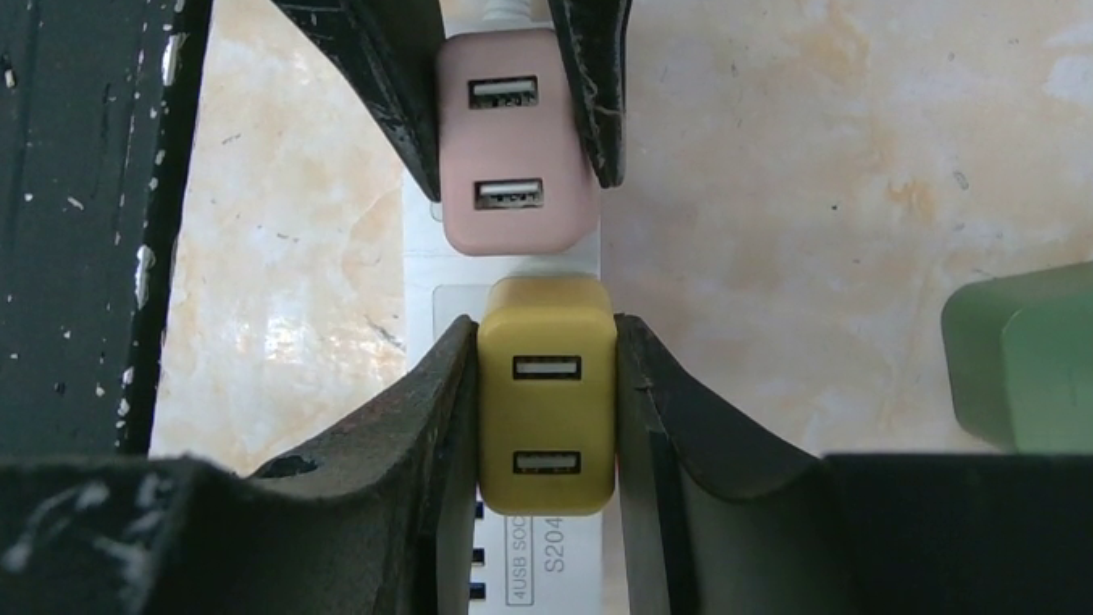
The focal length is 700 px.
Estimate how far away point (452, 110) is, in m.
0.124
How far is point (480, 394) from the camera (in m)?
0.110
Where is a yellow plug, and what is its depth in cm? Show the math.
Pixel: (548, 331)
Edges: (547, 278), (547, 514)
Apparent span = 514 − 278 = 236 px
Actual span ≈ 4.4 cm
Depth = focal length × actual span ÷ apparent span = 700 × 4.4 ÷ 236 = 13.1 cm
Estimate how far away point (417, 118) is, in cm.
11.9
